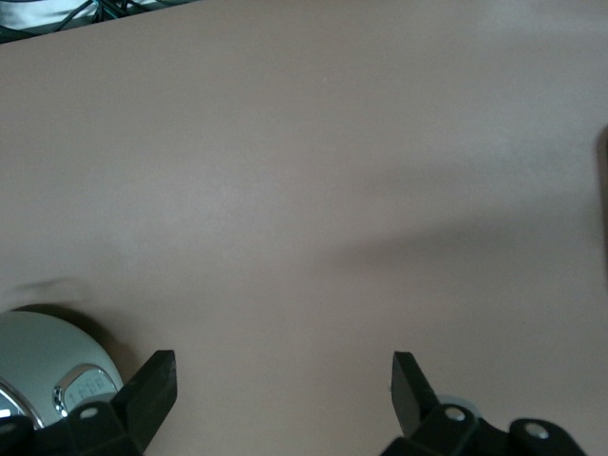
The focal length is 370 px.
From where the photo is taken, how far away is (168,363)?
0.144 metres

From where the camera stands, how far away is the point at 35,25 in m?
0.441

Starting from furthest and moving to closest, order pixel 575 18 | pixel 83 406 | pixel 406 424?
pixel 575 18 → pixel 406 424 → pixel 83 406

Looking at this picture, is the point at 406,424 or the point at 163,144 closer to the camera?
the point at 406,424

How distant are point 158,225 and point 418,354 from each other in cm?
35.5

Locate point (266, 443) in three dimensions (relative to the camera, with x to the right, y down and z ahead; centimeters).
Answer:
(-5.2, 27.1, 46.9)

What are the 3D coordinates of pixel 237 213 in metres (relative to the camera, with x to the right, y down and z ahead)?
(-0.082, -0.023, 0.441)

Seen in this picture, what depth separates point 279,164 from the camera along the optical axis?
43.3cm

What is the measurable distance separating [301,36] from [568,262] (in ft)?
1.340

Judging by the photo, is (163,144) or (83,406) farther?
(163,144)

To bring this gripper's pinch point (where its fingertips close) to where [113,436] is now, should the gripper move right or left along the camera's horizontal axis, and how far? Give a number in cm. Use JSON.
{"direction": "left", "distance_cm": 3.8}

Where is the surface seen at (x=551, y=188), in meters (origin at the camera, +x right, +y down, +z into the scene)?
(0.284, -0.051, 0.423)

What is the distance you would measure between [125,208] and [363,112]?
0.306 meters

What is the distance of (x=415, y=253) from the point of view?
1.434ft

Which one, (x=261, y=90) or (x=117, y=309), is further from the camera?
(x=117, y=309)

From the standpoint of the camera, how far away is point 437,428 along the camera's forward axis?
0.098 metres

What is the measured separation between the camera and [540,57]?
41.0 cm

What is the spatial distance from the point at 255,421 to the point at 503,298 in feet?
1.128

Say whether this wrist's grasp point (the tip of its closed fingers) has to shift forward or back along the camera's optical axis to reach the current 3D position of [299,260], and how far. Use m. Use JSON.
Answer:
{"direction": "forward", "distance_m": 0.279}

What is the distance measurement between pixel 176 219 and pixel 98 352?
0.587 ft

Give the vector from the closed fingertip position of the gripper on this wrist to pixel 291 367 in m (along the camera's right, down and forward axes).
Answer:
(-0.009, 0.106, 0.293)

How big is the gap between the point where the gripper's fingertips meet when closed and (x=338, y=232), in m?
0.285

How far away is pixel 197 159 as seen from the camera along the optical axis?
1.432 ft

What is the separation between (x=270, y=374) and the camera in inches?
18.10

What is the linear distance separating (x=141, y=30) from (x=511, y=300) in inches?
21.29

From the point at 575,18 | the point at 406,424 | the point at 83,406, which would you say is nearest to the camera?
the point at 83,406

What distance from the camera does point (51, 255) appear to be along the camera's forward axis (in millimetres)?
456
